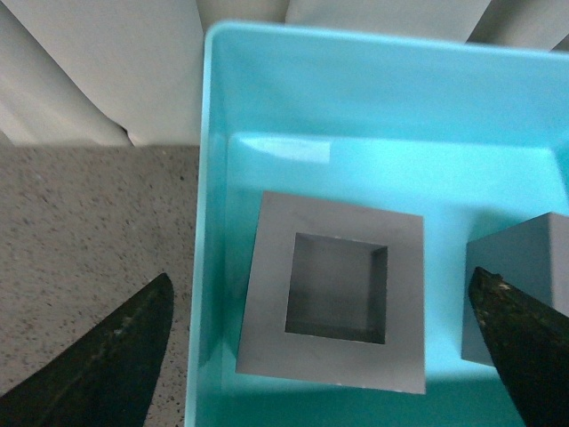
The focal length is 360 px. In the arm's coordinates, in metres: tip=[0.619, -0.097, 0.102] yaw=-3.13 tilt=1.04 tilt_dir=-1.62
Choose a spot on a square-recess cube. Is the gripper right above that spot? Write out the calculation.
Square-recess cube: at (334, 316)
Spot straight below the gripper: (285, 334)
Gap right in the picture ≈ 0.025 m
Gap up in the picture ≈ 0.011 m
Picture right, in the arm's axes = (cos(yaw), sin(yaw)) = (cos(-3.13), sin(-3.13)) = (-1.000, -0.012)
Picture up, in the arm's axes = (-sin(yaw), cos(yaw)) = (0.012, -1.000)
Move = gap right × picture right + gap up × picture up = 0.025 × (-1.000, -0.012) + 0.011 × (0.012, -1.000) = (-0.025, -0.011) m
New position = tip + move = (0.619, -0.097) + (-0.025, -0.011) = (0.594, -0.108) m
Length of the move = √((-0.025)² + (-0.011)²) = 0.027 m
Lined up (within 0.02 m)? 0.027 ≥ 0.02, so no
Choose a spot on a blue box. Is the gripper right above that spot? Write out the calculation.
Blue box: at (447, 133)
Spot straight below the gripper: (285, 334)
Gap right in the picture ≈ 0.138 m
Gap up in the picture ≈ 0.172 m
Picture right, in the arm's axes = (cos(yaw), sin(yaw)) = (cos(-3.13), sin(-3.13)) = (-1.000, -0.012)
Picture up, in the arm's axes = (-sin(yaw), cos(yaw)) = (0.012, -1.000)
Move = gap right × picture right + gap up × picture up = 0.138 × (-1.000, -0.012) + 0.172 × (0.012, -1.000) = (-0.136, -0.174) m
New position = tip + move = (0.619, -0.097) + (-0.136, -0.174) = (0.483, -0.271) m
Length of the move = √((-0.136)² + (-0.174)²) = 0.221 m
Lined up (within 0.02 m)? 0.221 ≥ 0.02, so no
